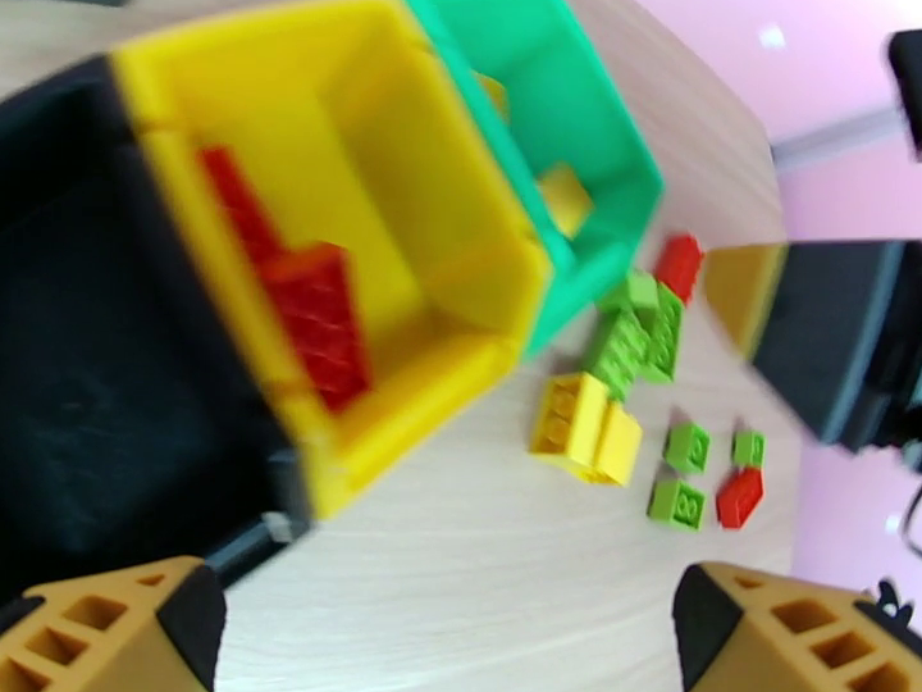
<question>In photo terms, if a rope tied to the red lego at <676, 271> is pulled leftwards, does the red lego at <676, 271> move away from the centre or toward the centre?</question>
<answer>Toward the centre.</answer>
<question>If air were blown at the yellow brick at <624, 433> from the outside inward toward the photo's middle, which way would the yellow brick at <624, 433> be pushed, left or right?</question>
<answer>Left.</answer>
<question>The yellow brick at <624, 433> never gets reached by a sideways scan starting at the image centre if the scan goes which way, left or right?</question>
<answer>Left.</answer>
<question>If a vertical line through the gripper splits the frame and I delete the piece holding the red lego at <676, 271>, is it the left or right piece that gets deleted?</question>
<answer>Right.</answer>
